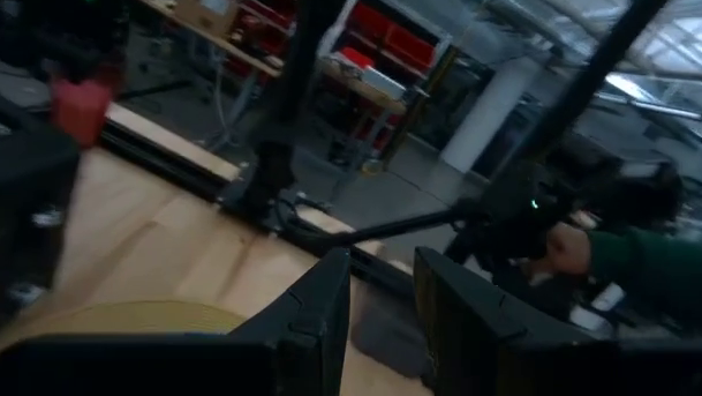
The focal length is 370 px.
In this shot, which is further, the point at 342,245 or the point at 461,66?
the point at 461,66

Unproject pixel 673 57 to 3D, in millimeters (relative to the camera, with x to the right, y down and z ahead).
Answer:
(3989, -1738, 4559)

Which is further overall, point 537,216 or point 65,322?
point 537,216

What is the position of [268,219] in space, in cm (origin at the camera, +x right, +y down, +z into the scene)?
(-14.8, 3.9, 66.9)

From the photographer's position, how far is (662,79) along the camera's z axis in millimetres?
4735

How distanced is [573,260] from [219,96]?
360.0 centimetres

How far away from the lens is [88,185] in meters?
0.53

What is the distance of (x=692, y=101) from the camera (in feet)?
15.35

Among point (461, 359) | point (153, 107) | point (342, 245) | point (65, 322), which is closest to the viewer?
point (461, 359)

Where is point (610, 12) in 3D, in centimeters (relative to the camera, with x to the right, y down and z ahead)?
(315.7, -225.9, 449.5)

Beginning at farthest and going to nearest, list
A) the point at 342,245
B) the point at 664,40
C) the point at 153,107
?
the point at 664,40 > the point at 153,107 > the point at 342,245

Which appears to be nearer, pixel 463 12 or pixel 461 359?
pixel 461 359

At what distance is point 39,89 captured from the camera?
230.5 cm

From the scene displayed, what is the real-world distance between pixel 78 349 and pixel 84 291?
17.67 inches

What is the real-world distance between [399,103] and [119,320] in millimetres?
2420

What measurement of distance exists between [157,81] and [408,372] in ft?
11.87

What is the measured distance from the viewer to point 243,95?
9.721 ft

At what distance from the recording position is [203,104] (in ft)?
11.67

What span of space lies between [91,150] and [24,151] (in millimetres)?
374

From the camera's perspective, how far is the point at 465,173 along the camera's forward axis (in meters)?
5.75

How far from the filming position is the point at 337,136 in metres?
3.82

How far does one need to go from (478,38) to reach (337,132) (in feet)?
9.13

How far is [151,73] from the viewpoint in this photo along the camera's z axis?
3.49m
